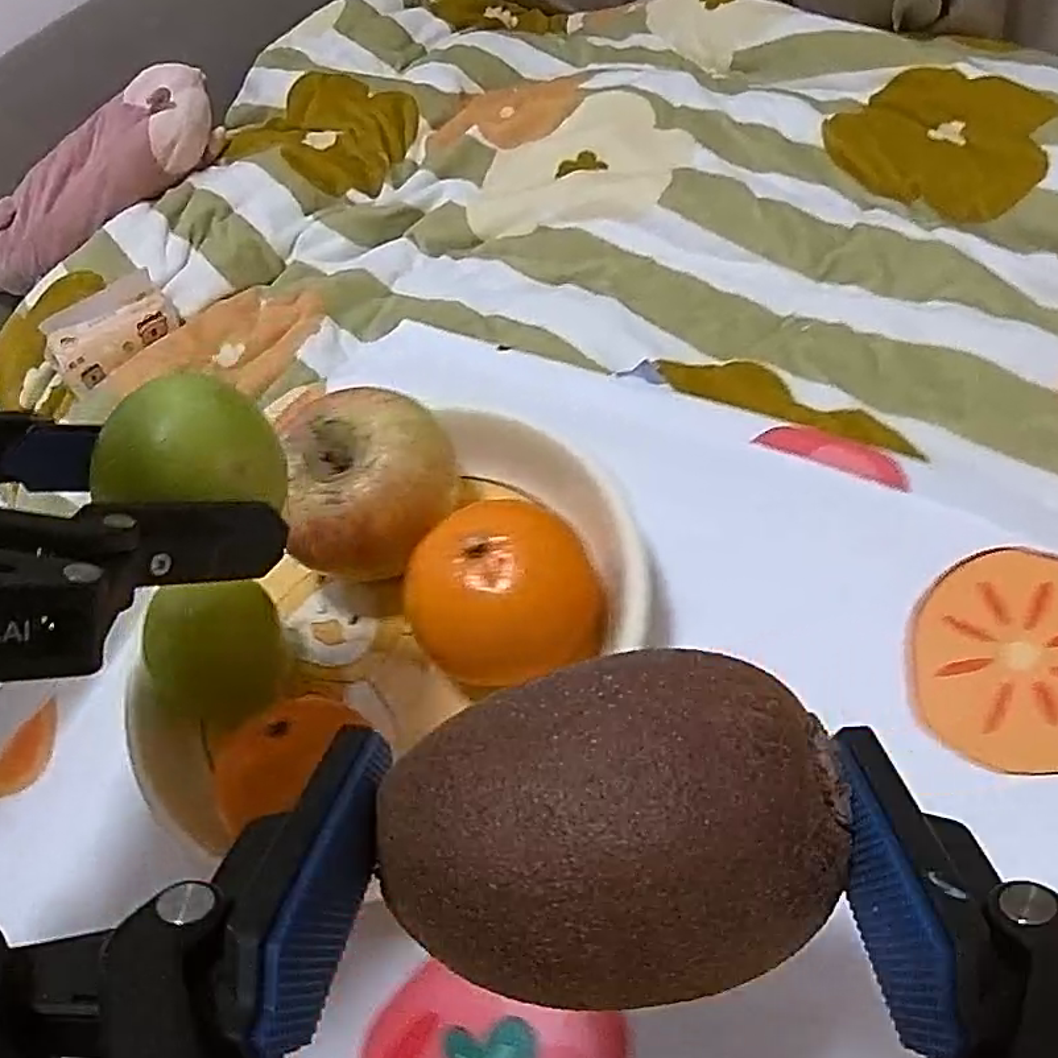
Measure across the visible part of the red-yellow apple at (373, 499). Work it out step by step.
Real size: about 6.8 cm
Edges: (362, 388), (381, 580)
Apparent size = sqrt((381 - 362)^2 + (580 - 388)^2) = 193 px
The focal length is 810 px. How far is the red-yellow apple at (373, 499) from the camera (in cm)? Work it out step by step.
Depth = focal length * real size / apparent size = 810 * 6.8 / 193 = 28.5 cm
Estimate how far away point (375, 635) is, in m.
0.29
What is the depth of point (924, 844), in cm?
8.6
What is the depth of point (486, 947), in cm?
9.4
